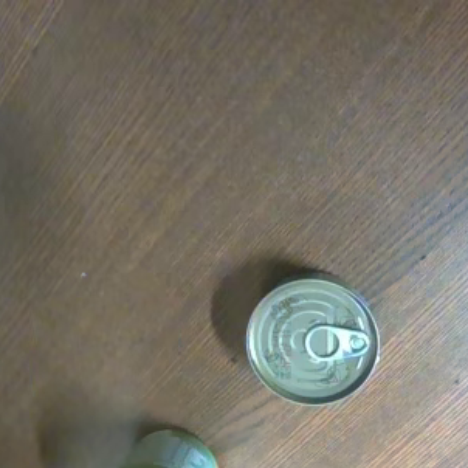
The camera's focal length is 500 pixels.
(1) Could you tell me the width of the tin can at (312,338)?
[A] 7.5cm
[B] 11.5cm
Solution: A
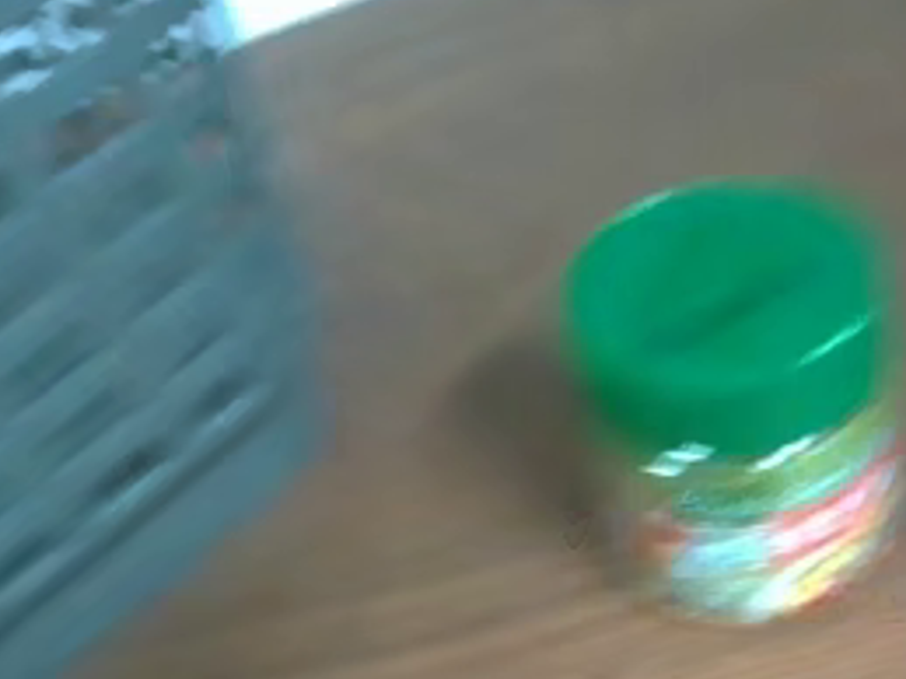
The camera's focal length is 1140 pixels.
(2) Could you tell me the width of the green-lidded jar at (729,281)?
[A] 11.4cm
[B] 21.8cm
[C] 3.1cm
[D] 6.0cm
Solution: D
